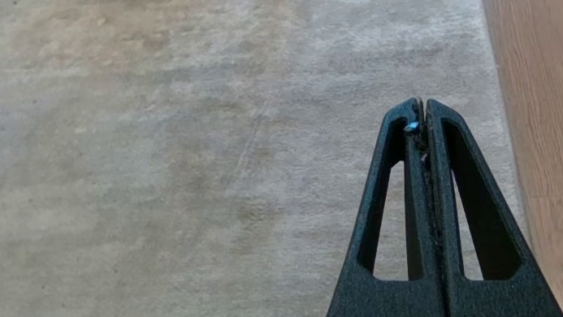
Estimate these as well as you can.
From the camera's point of view, is the surface at (260, 0) or the surface at (289, 146) farther away? surface at (260, 0)
What's the depth to the surface at (217, 54)? (in millimetres) 1132
Looking at this photo, would you say the surface at (369, 38) is nearer to the camera than the surface at (458, 97)? no
How far into the scene is the surface at (127, 184), counting from the camera? (in millimetres) 979
How far does the camera sit from the surface at (547, 109)? (in millimetres) 874
How far is the surface at (289, 146) from the surface at (217, 54)? (in millimetres) 305
distance the surface at (127, 184) and the surface at (547, 109)
(in millimetres) 761
